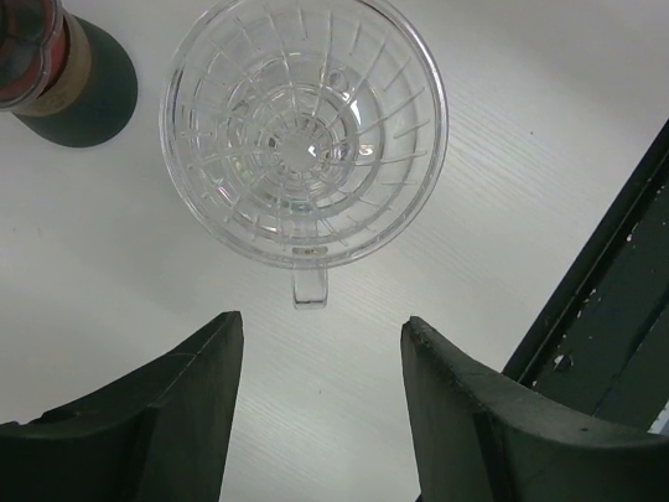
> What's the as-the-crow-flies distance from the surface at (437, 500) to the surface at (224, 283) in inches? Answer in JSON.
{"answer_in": 12.0}
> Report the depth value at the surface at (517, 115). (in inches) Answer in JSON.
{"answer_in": 15.9}
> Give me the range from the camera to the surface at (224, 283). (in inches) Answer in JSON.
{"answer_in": 15.1}
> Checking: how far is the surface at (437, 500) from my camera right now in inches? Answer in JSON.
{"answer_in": 4.0}
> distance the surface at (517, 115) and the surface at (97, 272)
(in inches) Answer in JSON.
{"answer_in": 14.2}
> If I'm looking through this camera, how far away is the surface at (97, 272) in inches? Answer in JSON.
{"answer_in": 14.6}
